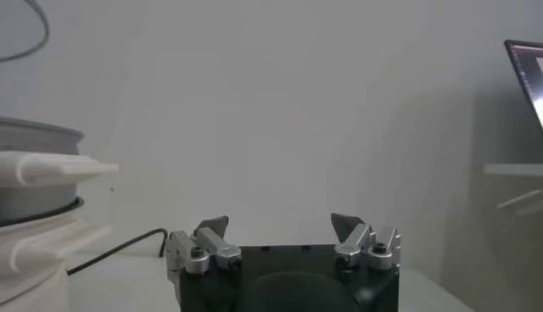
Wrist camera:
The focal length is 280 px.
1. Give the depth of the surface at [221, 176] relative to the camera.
21.5 inches
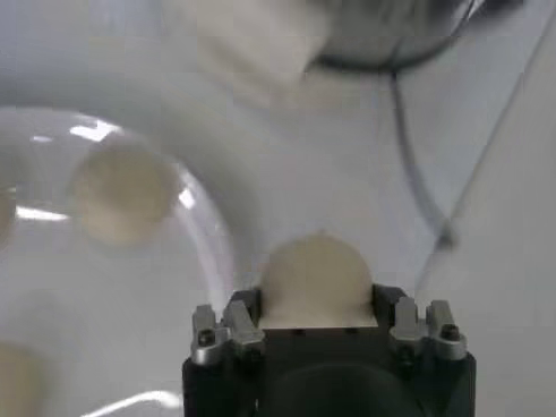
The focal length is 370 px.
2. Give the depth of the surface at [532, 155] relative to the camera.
20.0 inches
